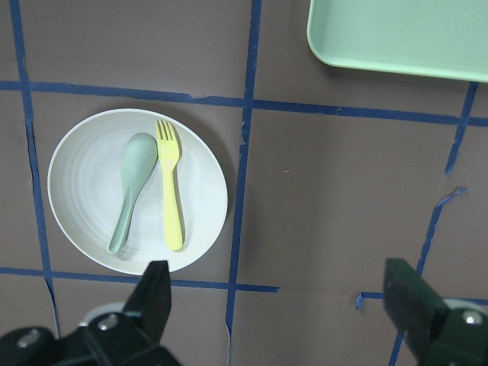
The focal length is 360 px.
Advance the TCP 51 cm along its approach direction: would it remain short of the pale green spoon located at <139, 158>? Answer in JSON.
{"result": false}
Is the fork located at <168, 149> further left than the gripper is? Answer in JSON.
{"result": true}
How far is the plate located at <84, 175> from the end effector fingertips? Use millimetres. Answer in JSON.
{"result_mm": 318}
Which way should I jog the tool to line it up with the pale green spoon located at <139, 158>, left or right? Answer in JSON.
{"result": "left"}
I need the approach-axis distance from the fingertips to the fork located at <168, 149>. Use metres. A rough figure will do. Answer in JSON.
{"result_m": 0.24}
